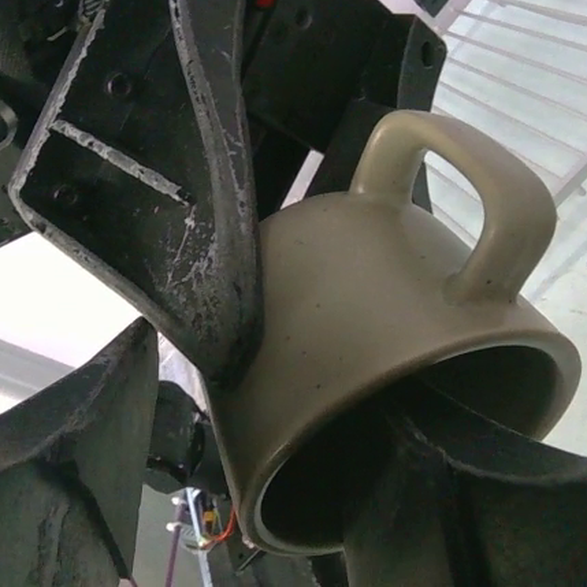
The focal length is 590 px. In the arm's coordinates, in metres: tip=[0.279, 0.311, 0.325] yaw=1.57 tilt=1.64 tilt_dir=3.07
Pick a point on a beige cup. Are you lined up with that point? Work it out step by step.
Beige cup: pixel (396, 305)
Going straight down, the gripper lands at: (239, 325)
Error right in the image ≈ 0.053 m
Error up in the image ≈ -0.034 m (measured in the arm's xy plane; from this camera angle, the point appears above the landing spot)
Image right, in the arm's axes = (cos(yaw), sin(yaw)) = (cos(1.57), sin(1.57)) = (0.001, 1.000)
Image up, in the arm's axes = (-sin(yaw), cos(yaw)) = (-1.000, 0.001)
Move = error right · image right + error up · image up = 0.053 · (0.001, 1.000) + (-0.034) · (-1.000, 0.001) = (0.034, 0.053) m
Goal = tip + move = (0.279, 0.311) + (0.034, 0.053) = (0.313, 0.364) m
Length of the move = √(0.034² + 0.053²) = 0.063 m
Lined up (within 0.02 m)? 0.063 ≥ 0.02, so no
